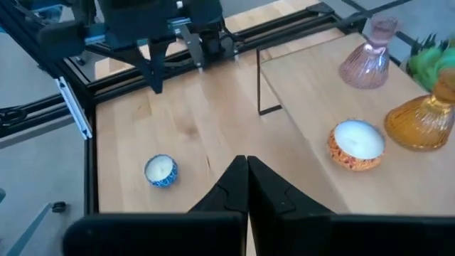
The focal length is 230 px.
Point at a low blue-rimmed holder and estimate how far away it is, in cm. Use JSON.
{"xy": [161, 169], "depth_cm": 44.3}
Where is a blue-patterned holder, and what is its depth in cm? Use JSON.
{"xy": [163, 183], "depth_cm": 43.6}
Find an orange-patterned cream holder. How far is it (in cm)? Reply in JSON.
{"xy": [356, 142], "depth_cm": 26.9}
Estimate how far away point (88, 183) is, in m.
0.48
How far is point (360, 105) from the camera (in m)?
0.33
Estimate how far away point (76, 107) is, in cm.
54.1
